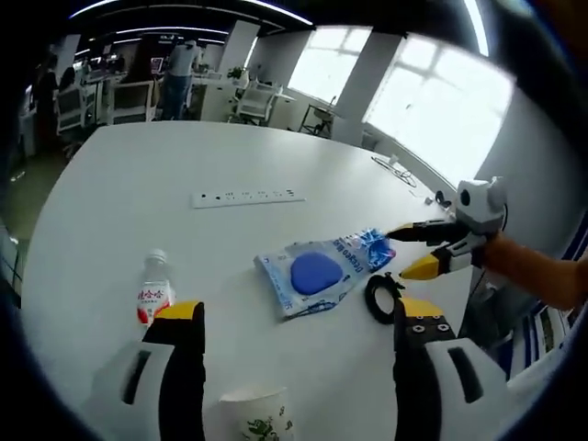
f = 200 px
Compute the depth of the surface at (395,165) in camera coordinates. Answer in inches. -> 61.0 inches
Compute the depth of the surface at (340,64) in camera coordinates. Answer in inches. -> 103.1 inches
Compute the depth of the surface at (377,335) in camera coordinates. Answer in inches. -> 11.0 inches
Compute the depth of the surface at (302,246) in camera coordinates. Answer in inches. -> 14.5 inches
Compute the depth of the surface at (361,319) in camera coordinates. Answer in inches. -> 11.8 inches
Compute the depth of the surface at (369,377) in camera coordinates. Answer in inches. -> 8.4 inches
